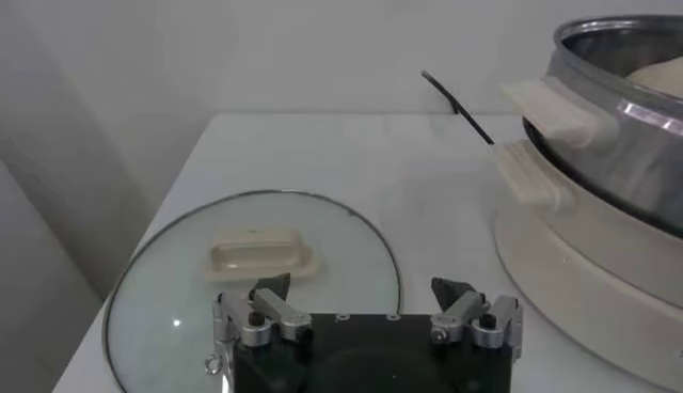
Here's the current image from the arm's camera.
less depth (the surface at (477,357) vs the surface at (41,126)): surface at (477,357)
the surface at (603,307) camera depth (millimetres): 280
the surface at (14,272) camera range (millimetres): 558
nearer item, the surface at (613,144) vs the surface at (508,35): surface at (613,144)
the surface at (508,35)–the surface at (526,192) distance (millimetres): 411
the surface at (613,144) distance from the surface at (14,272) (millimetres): 795
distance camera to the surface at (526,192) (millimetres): 282
